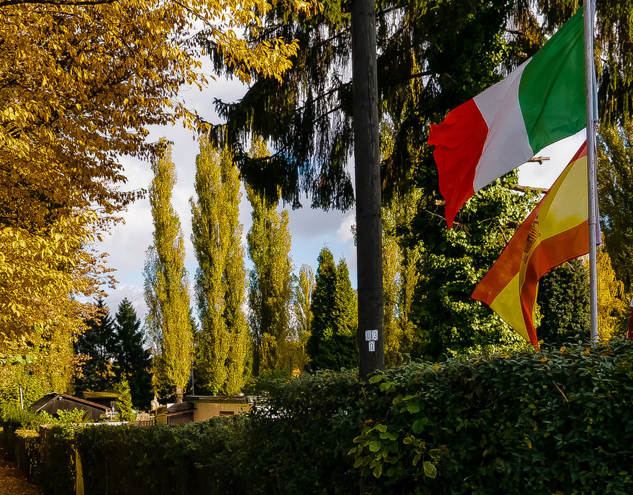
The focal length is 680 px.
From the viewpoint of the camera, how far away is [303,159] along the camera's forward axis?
13.9 m

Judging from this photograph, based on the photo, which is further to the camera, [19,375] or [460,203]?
[19,375]

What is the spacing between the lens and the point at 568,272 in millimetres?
18064

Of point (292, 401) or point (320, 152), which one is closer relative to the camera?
point (292, 401)

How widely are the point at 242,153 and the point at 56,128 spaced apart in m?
4.97

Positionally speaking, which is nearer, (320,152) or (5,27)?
(5,27)

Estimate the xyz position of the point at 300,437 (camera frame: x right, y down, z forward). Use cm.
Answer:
(-14, 156, 564)

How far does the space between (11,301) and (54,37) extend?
3.38m

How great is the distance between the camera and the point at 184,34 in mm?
8323

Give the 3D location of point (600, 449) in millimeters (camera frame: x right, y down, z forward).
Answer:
(1439, 1028, 3657)

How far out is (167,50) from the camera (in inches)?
302

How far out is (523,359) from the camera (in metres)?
4.09

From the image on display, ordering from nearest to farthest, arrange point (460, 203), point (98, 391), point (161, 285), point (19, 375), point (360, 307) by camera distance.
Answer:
point (360, 307), point (460, 203), point (19, 375), point (161, 285), point (98, 391)

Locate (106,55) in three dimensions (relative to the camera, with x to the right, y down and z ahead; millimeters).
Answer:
(-2798, -2569, 8864)

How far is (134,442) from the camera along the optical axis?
954 cm

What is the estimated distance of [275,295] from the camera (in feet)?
124

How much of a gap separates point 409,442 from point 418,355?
10.4 m

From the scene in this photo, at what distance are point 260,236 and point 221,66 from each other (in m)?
25.0

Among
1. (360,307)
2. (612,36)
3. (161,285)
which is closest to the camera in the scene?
(360,307)

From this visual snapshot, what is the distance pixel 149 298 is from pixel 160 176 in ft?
23.1

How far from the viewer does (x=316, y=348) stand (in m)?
31.5

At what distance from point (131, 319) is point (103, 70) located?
54.6 m

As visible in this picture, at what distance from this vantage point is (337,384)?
5286mm
